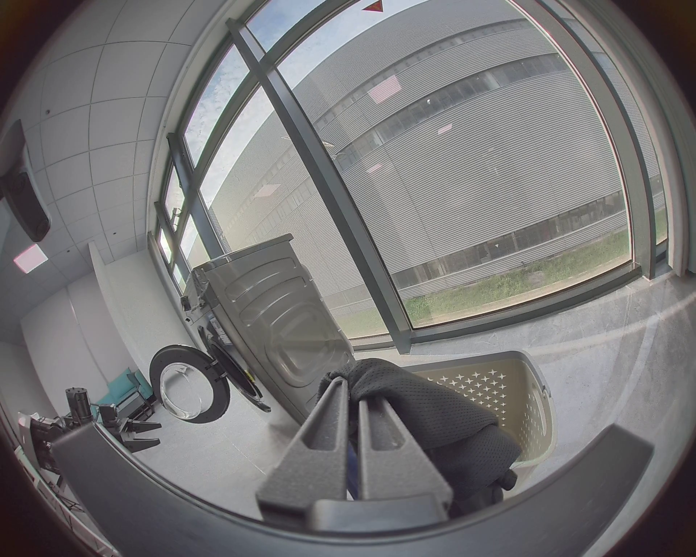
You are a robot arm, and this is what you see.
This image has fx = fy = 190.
The depth at pixel [482, 133] is 57.4 centimetres.
The range from the camera to pixel [333, 294] is 128.9 centimetres.
Pixel [400, 260] lies at roughly 99.3 centimetres from the camera.
Comparing pixel [481, 148] with pixel [462, 351], the object at greater depth is pixel [462, 351].
The vector from pixel [175, 256] to pixel [462, 351] has a length of 403.4 centimetres.
